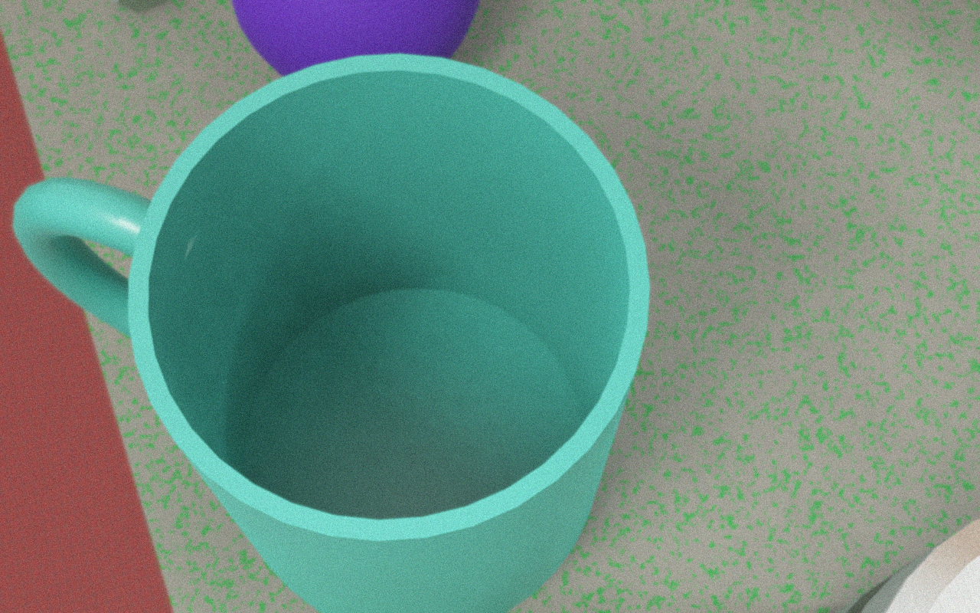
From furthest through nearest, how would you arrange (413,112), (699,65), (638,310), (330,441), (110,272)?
(699,65) > (330,441) > (110,272) > (413,112) > (638,310)

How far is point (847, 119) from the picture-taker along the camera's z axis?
13.45 inches

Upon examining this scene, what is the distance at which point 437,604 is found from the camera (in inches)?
10.31

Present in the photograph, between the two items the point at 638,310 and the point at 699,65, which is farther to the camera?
the point at 699,65

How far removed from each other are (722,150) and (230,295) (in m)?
0.129

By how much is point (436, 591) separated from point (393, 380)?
0.075 m

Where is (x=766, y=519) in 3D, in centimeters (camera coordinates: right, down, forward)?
(5.9, 4.5, 30.8)

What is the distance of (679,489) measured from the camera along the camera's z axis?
0.310 meters

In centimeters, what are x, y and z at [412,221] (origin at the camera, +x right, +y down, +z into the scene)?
(-1.5, -1.7, 28.7)

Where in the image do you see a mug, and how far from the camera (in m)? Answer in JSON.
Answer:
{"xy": [377, 324], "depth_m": 0.319}

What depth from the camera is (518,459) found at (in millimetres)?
308

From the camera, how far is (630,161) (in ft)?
1.107

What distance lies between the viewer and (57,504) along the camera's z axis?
1.110 metres

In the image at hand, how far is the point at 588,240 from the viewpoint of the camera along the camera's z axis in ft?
0.809

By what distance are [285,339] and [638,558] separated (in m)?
0.089

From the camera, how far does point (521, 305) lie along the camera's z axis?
0.309 meters

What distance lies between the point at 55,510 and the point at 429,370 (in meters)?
0.868

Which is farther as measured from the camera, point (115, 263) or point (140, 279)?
point (115, 263)
